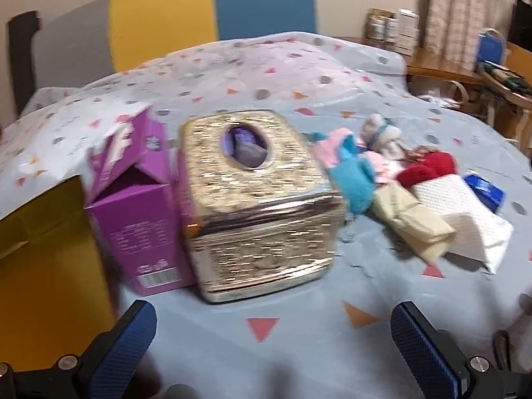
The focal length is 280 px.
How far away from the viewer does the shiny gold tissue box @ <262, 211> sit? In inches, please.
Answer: 7.3 inches
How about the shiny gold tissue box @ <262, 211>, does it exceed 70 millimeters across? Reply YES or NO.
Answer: YES
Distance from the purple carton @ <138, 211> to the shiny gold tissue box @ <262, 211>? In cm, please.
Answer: 8.6 centimeters
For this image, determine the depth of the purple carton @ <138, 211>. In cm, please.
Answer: 18.0 centimeters
